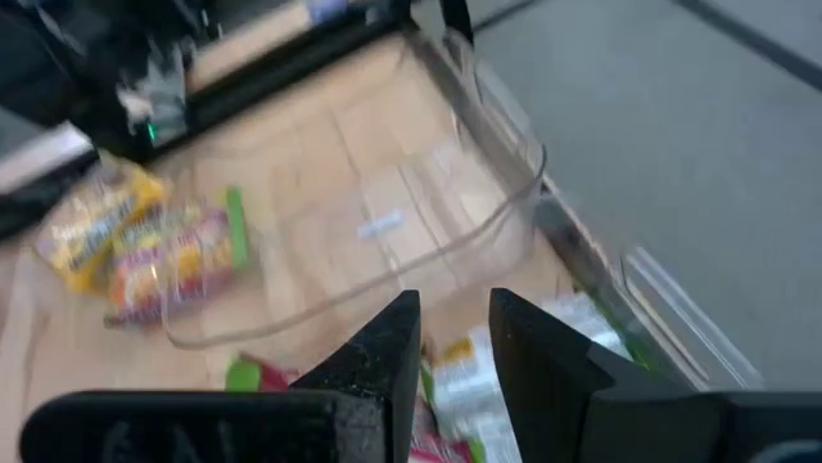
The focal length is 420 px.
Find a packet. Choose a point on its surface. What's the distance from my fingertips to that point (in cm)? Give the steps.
Where the fingertips would meet: pixel (452, 305), depth ~ 10.9 cm
Packet: pixel (118, 192), depth ~ 45.4 cm
Forward = object depth - fingertip depth = 45.4 - 10.9 = 34.5 cm
Right of the fingertips ~ -33.6 cm
Down from the fingertips ~ -6.5 cm
Straight-line distance = sqrt(forward**2 + right**2 + down**2) = sqrt(34.5**2 + (-33.6)**2 + (-6.5)**2) = 48.6 cm
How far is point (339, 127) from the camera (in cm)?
44.8
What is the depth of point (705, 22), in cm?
143.3
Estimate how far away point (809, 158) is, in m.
1.105
